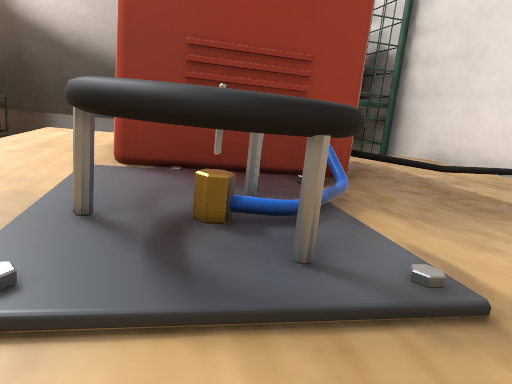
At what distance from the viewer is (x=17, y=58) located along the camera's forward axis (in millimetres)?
3818

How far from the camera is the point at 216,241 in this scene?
0.148 metres

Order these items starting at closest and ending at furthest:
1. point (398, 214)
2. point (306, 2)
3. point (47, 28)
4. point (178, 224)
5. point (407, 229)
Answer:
point (178, 224)
point (407, 229)
point (398, 214)
point (306, 2)
point (47, 28)

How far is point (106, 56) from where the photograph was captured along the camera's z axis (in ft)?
12.483

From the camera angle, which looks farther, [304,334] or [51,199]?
[51,199]

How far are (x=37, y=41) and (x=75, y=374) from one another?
4.256m

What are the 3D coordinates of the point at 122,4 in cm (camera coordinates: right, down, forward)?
(-9.4, -13.3, 27.4)

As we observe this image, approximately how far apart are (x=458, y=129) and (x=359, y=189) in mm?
423

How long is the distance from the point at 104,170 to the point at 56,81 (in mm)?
4642

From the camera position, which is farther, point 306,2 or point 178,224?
point 306,2

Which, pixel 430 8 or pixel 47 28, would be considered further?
pixel 47 28

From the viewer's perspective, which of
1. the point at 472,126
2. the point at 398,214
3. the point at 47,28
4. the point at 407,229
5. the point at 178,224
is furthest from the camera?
the point at 47,28

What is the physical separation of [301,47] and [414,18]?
60.3 cm

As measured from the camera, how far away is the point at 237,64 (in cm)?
29.8

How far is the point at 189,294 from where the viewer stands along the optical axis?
0.345 ft

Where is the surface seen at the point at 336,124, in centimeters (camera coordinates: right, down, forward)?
(2.6, -2.2, 12.5)

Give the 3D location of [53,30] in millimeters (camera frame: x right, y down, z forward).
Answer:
(-1793, -1430, 3423)

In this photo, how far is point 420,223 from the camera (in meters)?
0.235

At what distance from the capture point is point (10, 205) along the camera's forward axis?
0.608 ft

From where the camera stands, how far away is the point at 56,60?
12.660 ft

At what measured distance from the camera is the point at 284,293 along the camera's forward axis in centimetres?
11.2

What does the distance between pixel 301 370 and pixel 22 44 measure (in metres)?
4.379
